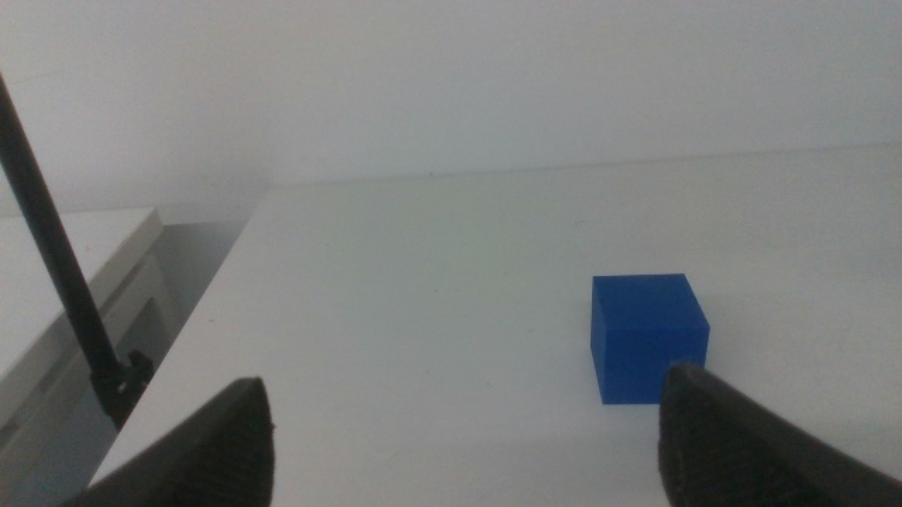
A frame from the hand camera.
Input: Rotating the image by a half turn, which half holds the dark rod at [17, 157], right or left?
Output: Right
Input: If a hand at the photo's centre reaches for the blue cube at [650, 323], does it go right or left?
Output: Right
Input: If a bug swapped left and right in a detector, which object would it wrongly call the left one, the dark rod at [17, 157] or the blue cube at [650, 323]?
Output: The blue cube
